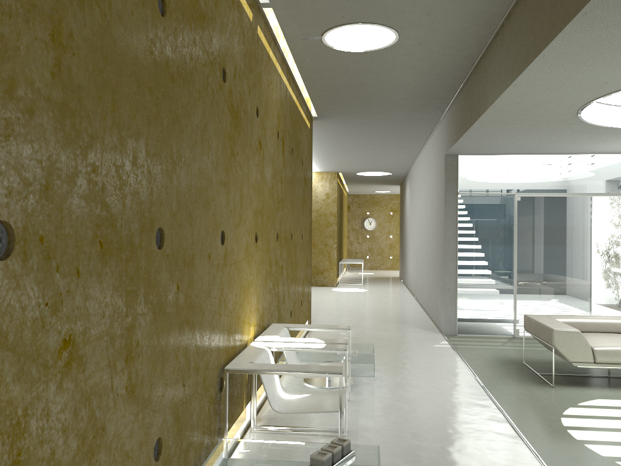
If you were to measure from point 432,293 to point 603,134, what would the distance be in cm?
402

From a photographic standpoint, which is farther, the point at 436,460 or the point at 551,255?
the point at 551,255

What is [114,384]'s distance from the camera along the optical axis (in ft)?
6.22

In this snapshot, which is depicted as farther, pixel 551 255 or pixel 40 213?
pixel 551 255

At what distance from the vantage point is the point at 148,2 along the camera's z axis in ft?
7.08

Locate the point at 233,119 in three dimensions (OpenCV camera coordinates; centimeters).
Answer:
(-51, -75, 352)

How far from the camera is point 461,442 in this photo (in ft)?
12.6

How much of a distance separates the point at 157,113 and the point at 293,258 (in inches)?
167

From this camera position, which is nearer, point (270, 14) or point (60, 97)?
point (60, 97)

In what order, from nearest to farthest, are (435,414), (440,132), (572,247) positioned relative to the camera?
1. (435,414)
2. (572,247)
3. (440,132)

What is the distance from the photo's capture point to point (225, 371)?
3.24 metres

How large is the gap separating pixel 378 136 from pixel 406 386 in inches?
223

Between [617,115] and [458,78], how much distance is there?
1.77 m

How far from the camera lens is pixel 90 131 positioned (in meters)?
1.72

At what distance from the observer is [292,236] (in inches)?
249

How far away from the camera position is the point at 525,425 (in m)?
4.20

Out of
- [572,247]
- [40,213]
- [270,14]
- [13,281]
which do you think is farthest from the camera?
[572,247]

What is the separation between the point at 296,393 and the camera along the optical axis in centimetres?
379

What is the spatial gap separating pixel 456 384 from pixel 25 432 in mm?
4625

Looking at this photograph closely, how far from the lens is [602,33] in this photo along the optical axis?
3.25 metres

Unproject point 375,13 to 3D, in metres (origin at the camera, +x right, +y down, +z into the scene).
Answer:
(0.53, -1.81, 4.43)

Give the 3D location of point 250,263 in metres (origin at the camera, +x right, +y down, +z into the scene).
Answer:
(-0.45, 0.23, 4.09)

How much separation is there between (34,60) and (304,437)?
3.23 metres
